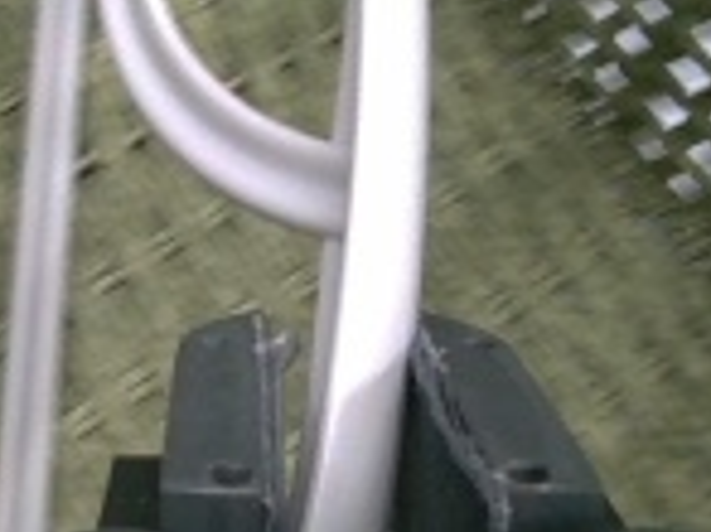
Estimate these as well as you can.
depth of pixel [674, 176]
I need it in inches. No need to be exact. -> 9 inches
So is pixel [490, 103] further from the camera than 20 inches, would you say? -> No
How long would a straight line from pixel [7, 369] to pixel [655, 437] be (inches)? No need to be exact. -> 5 inches
How far away from the viewer does pixel [655, 437] sit (inches)? No need to be exact. -> 8 inches
Say which is more distant from the camera: pixel [452, 374] or pixel [7, 369]. -> Pixel [7, 369]
How much distance separates the camera from pixel [447, 133] (inches)? No need to be exact. -> 9 inches
